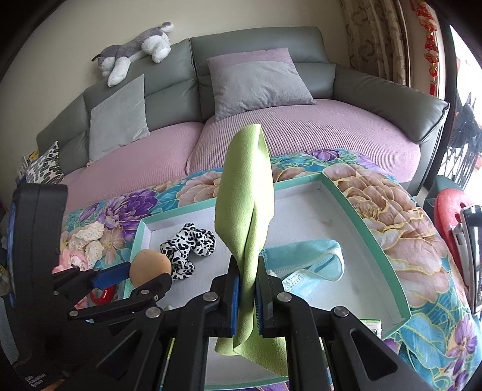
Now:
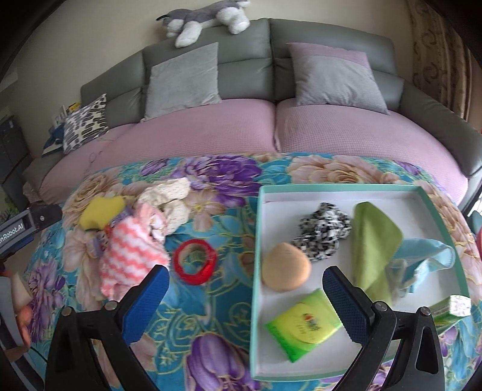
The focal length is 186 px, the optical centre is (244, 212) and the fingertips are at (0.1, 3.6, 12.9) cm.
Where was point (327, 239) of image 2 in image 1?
[172, 260]
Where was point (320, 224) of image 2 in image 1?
[165, 248]
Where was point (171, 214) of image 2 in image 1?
[89, 253]
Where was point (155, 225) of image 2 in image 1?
[75, 264]
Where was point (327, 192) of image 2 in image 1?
[205, 209]
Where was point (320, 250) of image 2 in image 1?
[173, 271]
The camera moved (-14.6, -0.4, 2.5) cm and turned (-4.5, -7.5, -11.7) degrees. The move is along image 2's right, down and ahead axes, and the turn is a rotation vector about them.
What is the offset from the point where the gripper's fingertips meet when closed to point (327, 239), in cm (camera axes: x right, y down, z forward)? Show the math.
In image 1: (172, 260)
Lens distortion: too large to triangulate
Estimated depth ≈ 17.6 cm
Right of the camera ≈ 8.5 cm
Down from the camera ≈ 2.8 cm
Offset = (right, down, depth) − fingertips = (8.5, 2.8, 17.6) − (0.1, 3.6, 12.9) = (8.4, -0.8, 4.7) cm
Is that point where the fingertips would close? no
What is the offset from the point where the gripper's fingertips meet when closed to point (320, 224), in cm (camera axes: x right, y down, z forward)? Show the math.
In image 1: (165, 248)
Lens distortion: too large to triangulate
Estimated depth ≈ 17.9 cm
Right of the camera ≈ 7.8 cm
Down from the camera ≈ 1.3 cm
Offset = (right, down, depth) − fingertips = (7.8, 1.3, 17.9) − (0.1, 3.6, 12.9) = (7.7, -2.3, 5.0) cm
Is that point where the fingertips would close? no
